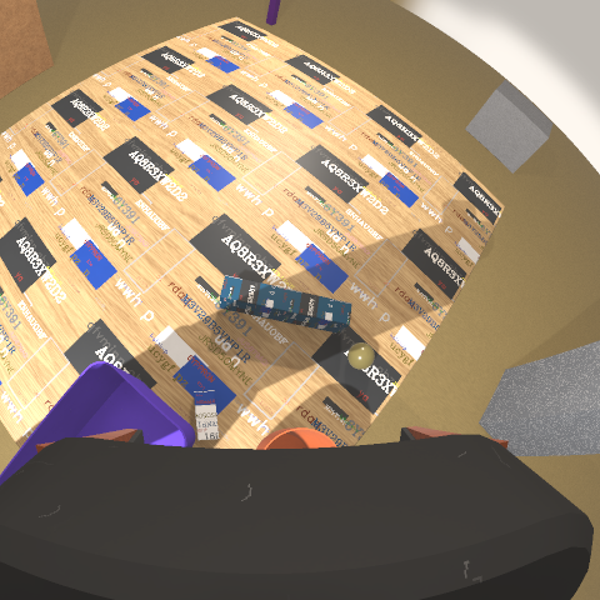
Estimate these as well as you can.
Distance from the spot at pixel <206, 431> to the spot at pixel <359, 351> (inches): 9.3
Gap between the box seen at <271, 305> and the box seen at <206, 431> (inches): 4.7
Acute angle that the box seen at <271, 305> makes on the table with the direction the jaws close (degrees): 10
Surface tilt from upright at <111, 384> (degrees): 1
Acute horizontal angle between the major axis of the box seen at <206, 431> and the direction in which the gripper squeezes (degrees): 84
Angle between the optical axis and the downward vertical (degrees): 24
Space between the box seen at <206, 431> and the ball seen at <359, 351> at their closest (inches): 7.7
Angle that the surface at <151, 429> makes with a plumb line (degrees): 90
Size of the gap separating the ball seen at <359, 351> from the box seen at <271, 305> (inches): 1.1
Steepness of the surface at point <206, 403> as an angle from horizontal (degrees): 0
